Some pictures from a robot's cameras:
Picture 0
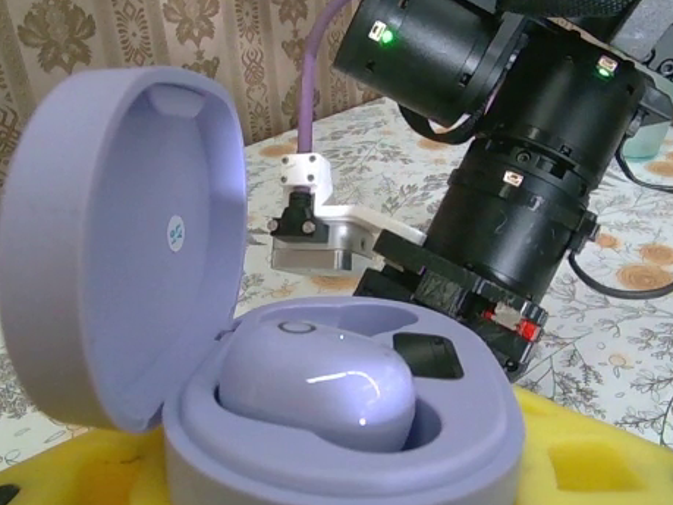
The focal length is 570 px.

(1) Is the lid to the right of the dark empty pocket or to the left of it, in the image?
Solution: left
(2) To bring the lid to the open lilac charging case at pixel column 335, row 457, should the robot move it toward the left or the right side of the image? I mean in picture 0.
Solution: right
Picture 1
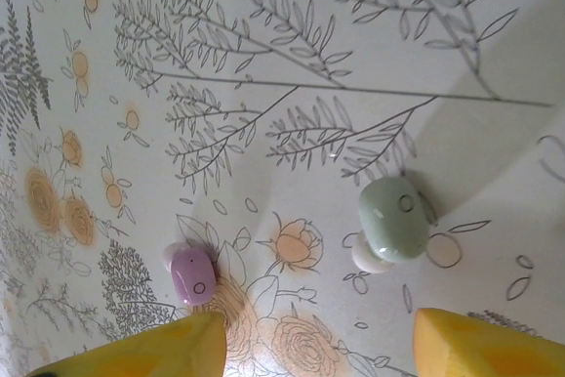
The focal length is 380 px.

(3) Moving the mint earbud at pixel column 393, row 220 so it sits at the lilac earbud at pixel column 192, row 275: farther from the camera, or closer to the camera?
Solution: farther
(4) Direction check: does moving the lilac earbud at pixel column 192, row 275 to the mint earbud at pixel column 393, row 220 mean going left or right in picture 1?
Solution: right
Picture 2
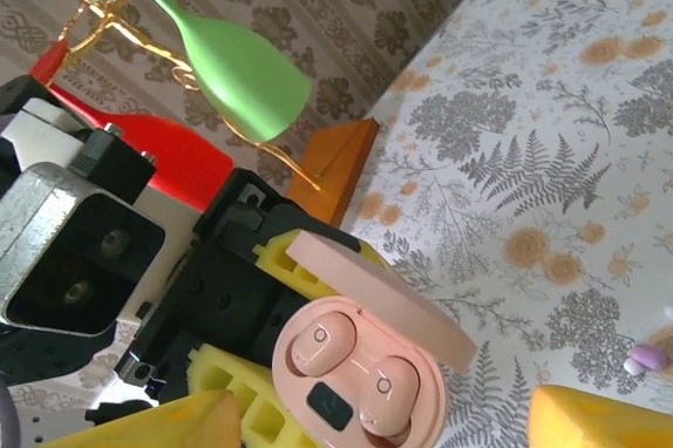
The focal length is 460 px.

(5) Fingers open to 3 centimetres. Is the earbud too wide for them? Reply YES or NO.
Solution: NO
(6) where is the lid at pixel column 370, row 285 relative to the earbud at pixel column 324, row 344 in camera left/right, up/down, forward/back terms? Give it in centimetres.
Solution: right 1.4 centimetres / up 2.1 centimetres / back 3.0 centimetres
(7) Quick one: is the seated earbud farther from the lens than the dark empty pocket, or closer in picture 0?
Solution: closer
